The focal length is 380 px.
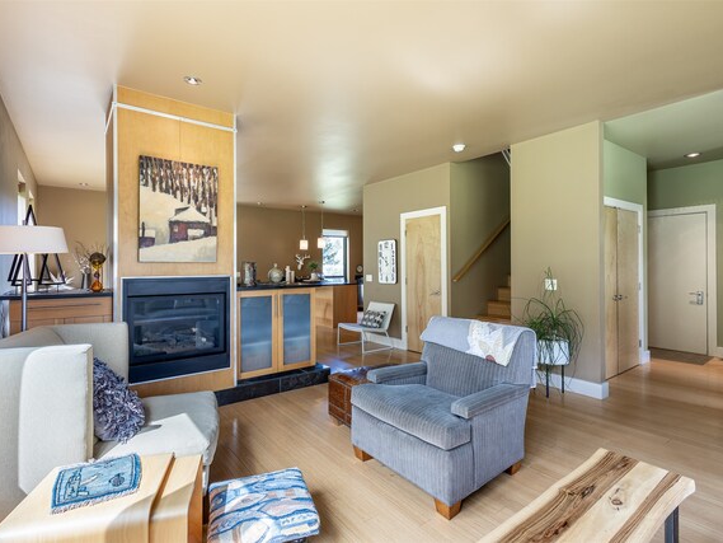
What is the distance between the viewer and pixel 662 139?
4328 millimetres

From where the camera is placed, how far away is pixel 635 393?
12.6 ft

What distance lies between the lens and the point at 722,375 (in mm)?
4385

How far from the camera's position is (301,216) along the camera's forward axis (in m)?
9.85

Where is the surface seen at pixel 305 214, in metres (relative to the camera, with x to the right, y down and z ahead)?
(-1.48, -1.51, 9.90)

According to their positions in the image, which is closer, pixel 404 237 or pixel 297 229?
pixel 404 237

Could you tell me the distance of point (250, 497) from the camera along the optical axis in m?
1.78

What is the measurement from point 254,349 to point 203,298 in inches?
32.1

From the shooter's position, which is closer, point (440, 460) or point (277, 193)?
point (440, 460)

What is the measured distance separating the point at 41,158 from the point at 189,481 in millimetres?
5605

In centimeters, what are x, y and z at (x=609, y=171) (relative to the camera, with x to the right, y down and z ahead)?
(285, -116, 435)

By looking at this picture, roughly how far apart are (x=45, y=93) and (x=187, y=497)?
3.51 metres

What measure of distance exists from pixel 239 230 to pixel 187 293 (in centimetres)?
598

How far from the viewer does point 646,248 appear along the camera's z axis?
500cm

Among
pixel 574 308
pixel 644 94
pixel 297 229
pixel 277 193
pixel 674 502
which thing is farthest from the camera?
pixel 297 229

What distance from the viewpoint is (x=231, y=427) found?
302cm

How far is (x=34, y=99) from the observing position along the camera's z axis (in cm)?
323

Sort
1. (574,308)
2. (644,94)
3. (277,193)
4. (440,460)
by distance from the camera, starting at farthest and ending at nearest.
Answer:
(277,193), (574,308), (644,94), (440,460)

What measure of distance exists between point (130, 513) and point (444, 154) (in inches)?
182

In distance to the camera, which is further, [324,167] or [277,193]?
[277,193]

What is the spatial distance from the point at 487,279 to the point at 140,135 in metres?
4.70

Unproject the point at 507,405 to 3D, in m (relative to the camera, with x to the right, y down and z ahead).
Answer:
(0.85, 0.78, 2.19)

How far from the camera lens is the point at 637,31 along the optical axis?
2281 mm
